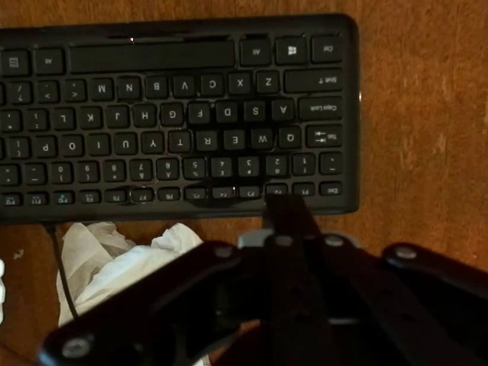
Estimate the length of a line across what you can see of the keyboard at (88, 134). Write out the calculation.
Actual size ≈ 13.5 cm
Edge pixels: (85, 25), (92, 220)
Size in the image = √((92 − 85)² + (220 − 25)²) = 195 px
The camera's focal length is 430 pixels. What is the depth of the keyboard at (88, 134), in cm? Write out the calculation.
Depth = focal length × actual size / size in the image = 430 × 13.5 / 195 = 29.8 cm
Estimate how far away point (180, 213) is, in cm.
30.8
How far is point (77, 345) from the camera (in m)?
0.086
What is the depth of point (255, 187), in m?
0.301
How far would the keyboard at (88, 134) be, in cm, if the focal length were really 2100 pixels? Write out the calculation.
Depth = focal length × actual size / size in the image = 2100 × 13.5 / 195 = 145.4 cm
